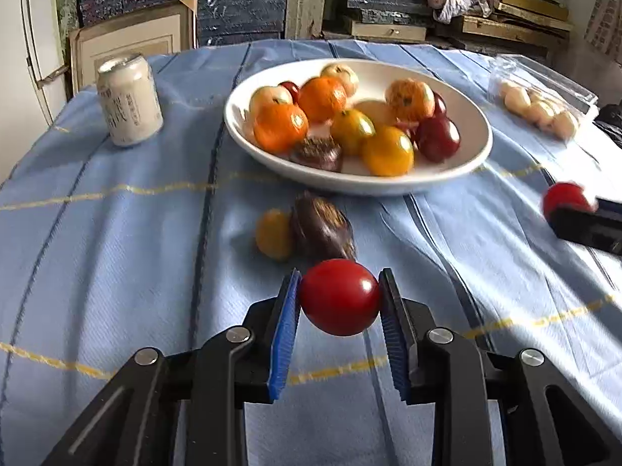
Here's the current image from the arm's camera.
When the red fruit located at (339, 295) and the drink can are compared by camera distance, the farther is the drink can.
Comparing how far the white bowl and the big yellow-orange fruit located at (387, 154) are from the camera, the farther is the white bowl.
The red fruit located at (339, 295) is approximately 3.1 cm in width.
